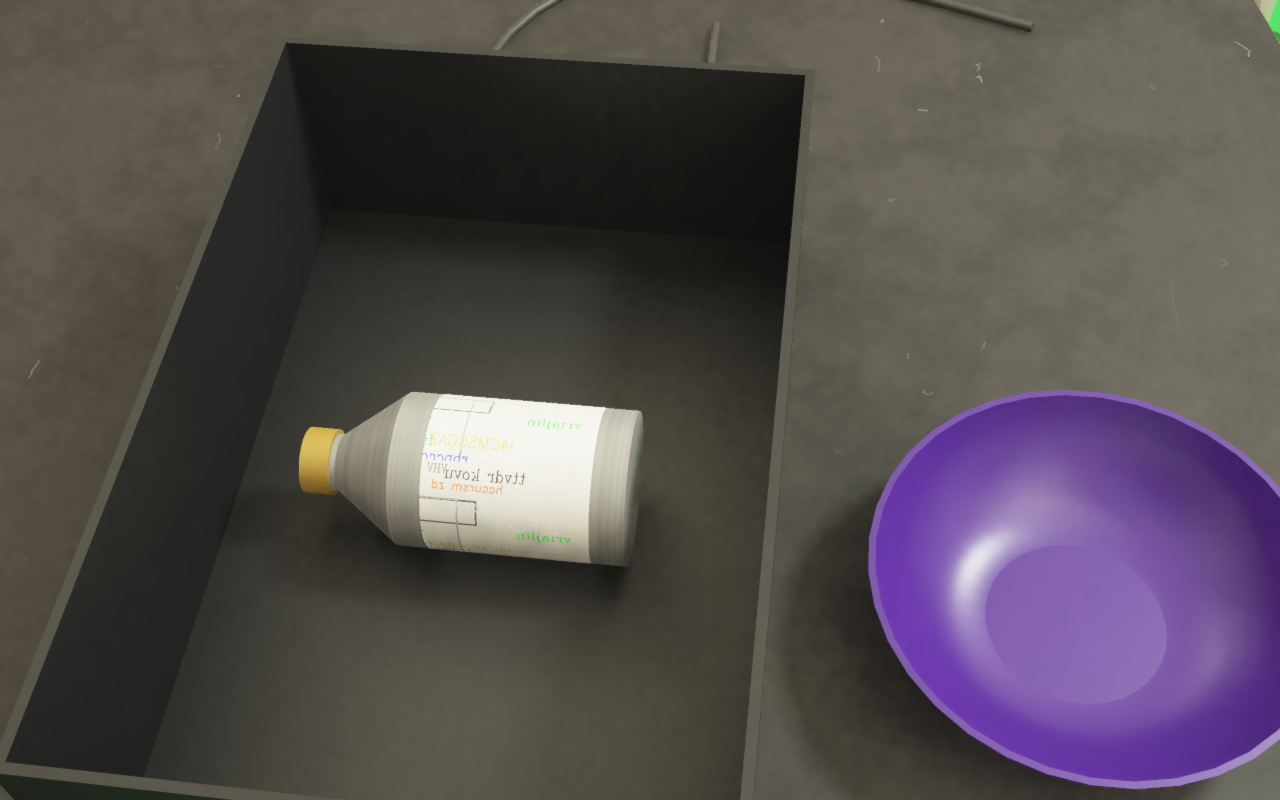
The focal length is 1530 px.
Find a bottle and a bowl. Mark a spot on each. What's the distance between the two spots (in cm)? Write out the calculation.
Bottle: at (489, 476), depth ~ 65.3 cm
Bowl: at (1087, 587), depth ~ 68.4 cm
Gap in the image plane ~ 26.9 cm
Depth gap = 68.4 - 65.3 = 3.1 cm
Distance = sqrt(gap in the image plane**2 + depth gap**2) = sqrt(26.9**2 + 3.1**2) = 27.1 cm
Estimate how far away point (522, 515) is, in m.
0.655
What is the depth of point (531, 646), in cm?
67.6
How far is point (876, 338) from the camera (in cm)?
77.7
